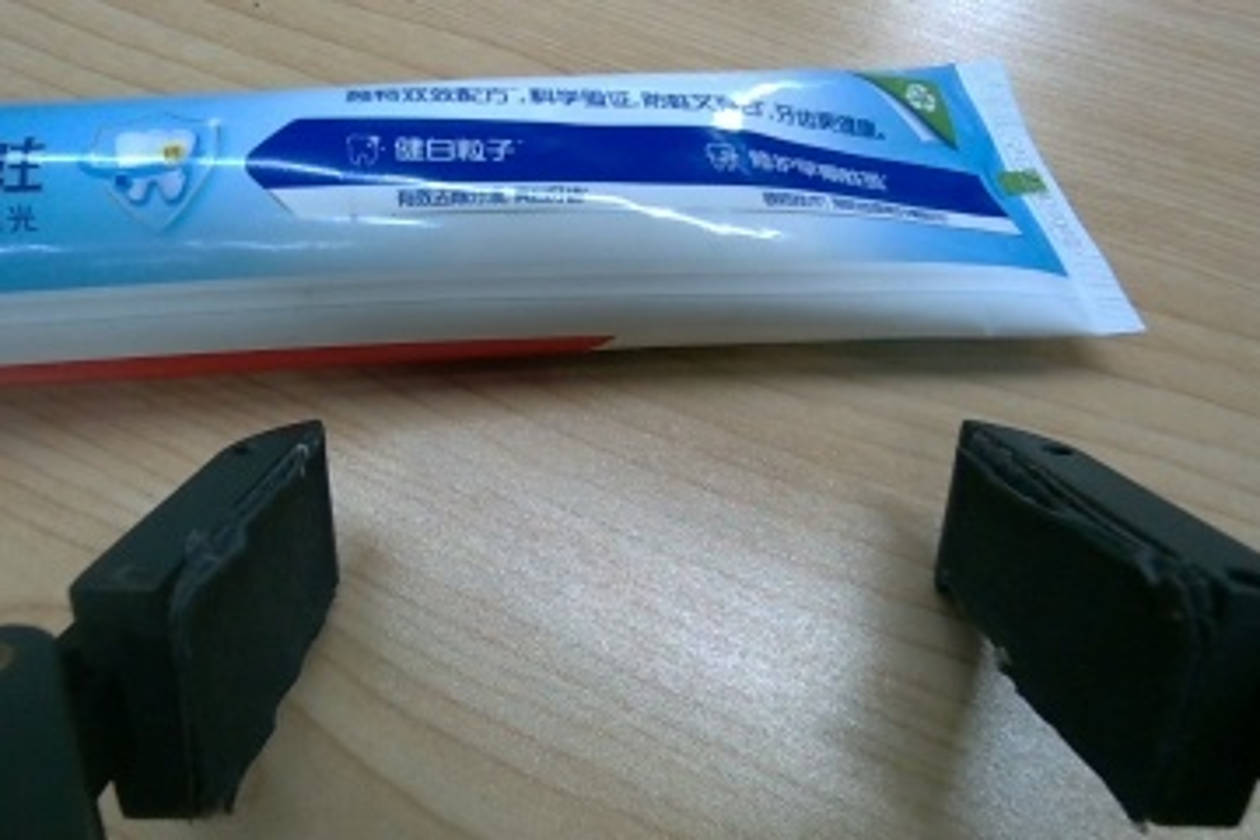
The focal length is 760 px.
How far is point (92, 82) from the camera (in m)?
0.152
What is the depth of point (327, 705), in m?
0.097
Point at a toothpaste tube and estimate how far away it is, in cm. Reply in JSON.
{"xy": [432, 218], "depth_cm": 9.9}
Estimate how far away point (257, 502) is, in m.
0.072
